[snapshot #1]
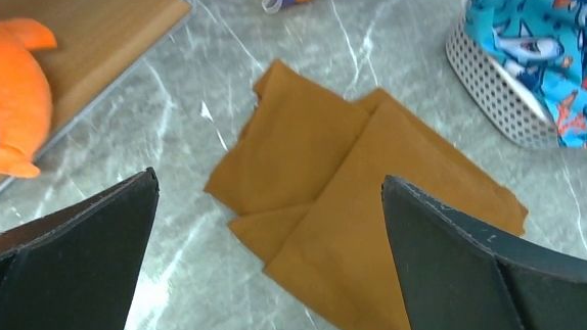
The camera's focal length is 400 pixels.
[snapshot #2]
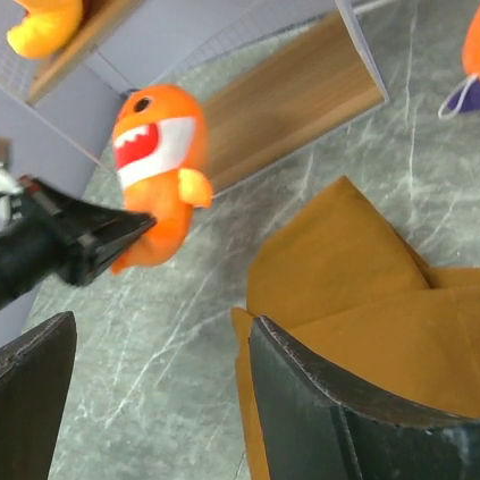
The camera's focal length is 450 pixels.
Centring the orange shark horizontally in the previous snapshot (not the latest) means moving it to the right.
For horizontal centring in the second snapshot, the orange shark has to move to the right.
